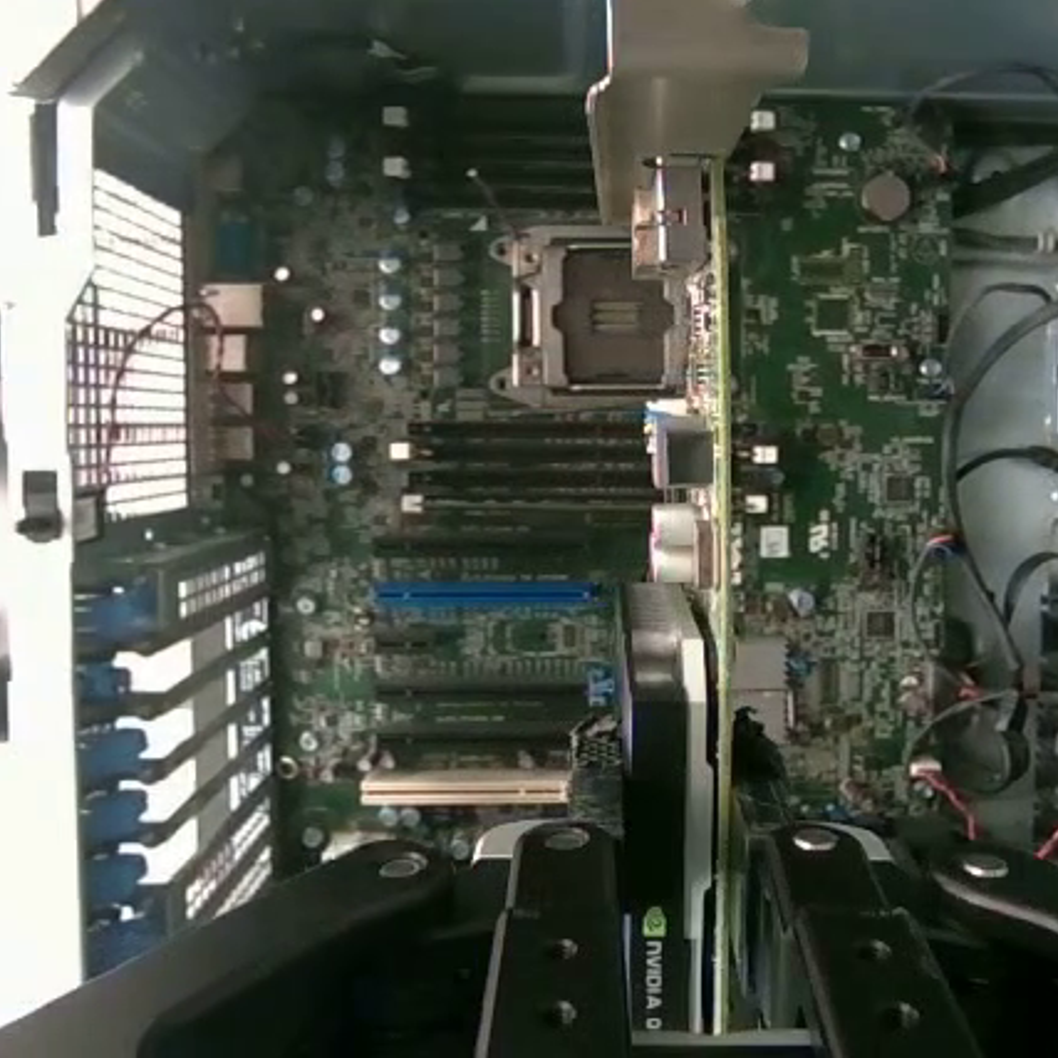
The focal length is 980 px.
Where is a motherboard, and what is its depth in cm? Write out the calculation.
Pixel: (464, 377)
Endpoints: (243, 487), (937, 437)
Size in the image = sqrt((937 - 243)**2 + (487 - 437)**2) = 696 px
Real size ~ 29.2 cm
Distance = focal length * real size / size in the image = 980 * 29.2 / 696 = 41.1 cm
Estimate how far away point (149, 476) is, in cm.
33.8
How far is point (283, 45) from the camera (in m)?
0.349
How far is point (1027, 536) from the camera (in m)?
0.432
